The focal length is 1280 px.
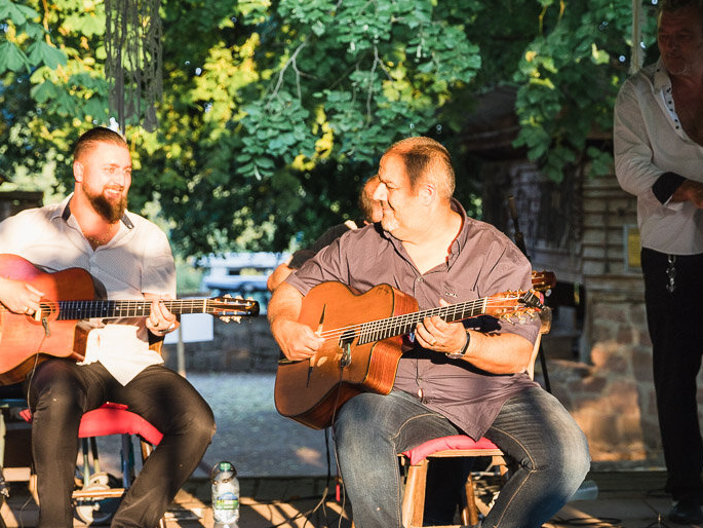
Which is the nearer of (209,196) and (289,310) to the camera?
(289,310)

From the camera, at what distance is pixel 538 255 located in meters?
12.0

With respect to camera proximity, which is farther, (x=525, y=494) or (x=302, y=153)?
(x=302, y=153)

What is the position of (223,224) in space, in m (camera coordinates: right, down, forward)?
(-1.41, -0.44, 14.16)

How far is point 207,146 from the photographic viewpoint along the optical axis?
1241cm

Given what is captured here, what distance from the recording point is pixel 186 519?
5.51 metres

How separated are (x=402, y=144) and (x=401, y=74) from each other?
6.50 m

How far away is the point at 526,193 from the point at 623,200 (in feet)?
6.74

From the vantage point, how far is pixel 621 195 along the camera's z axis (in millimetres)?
10224

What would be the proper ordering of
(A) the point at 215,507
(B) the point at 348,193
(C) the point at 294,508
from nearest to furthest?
(A) the point at 215,507 → (C) the point at 294,508 → (B) the point at 348,193

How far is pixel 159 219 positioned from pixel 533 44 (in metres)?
7.05

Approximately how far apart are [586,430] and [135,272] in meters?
6.13

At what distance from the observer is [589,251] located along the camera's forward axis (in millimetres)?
10325

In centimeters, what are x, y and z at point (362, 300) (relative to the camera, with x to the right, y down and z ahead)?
(4, 11, 398)

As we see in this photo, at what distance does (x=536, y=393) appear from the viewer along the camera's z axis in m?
4.02

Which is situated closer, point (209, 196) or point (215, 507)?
point (215, 507)

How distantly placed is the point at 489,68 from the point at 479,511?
22.2ft

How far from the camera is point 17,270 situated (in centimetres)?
467

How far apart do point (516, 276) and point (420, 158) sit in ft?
1.58

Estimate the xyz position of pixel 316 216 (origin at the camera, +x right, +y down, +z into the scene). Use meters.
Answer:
(-0.37, -0.52, 13.84)

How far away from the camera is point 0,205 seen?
10.3m

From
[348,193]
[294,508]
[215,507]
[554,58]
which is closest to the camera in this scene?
[215,507]

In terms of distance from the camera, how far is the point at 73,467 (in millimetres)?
4475
